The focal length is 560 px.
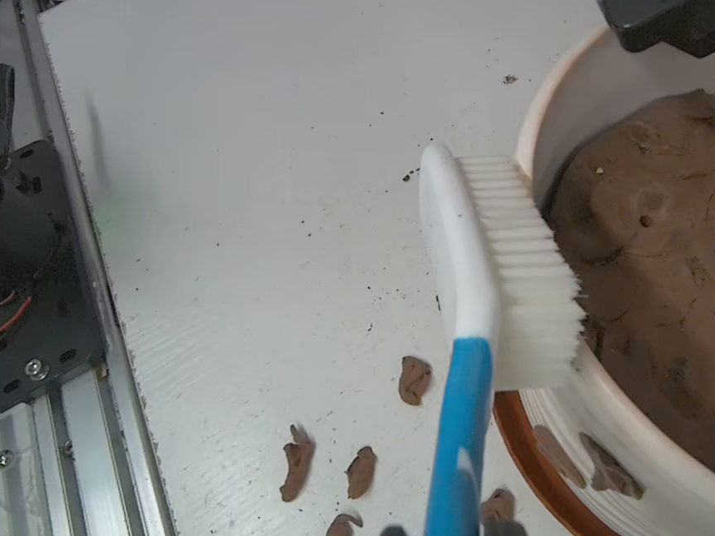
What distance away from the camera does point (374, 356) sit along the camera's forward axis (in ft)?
1.11

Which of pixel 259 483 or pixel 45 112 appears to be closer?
pixel 259 483

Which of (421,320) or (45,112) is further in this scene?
(45,112)

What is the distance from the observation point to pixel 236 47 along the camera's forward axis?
462mm

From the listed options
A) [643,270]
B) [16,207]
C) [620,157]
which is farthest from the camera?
[16,207]

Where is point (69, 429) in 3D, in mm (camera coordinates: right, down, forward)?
(-168, 87, 355)

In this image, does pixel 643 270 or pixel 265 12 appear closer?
pixel 643 270

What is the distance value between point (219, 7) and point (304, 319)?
0.947ft

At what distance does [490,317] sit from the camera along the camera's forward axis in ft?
0.36

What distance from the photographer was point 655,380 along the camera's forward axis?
6.92 inches

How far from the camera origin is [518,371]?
0.12 metres

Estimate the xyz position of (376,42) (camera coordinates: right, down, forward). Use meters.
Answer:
(0.018, -0.171, 0.439)

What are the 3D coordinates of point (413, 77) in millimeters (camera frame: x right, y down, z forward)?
(45, -137, 417)

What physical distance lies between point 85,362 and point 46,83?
24.6 cm

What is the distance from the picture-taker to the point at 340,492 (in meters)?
0.31

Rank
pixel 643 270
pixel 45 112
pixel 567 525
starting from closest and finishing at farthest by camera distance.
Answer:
pixel 643 270 < pixel 567 525 < pixel 45 112

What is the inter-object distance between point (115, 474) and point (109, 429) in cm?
2.6

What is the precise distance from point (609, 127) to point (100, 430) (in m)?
0.32

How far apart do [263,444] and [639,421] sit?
0.798 ft

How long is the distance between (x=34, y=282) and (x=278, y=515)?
8.40 inches

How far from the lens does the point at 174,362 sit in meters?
0.36

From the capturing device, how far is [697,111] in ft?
0.70

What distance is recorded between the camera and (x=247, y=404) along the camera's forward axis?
0.34 meters
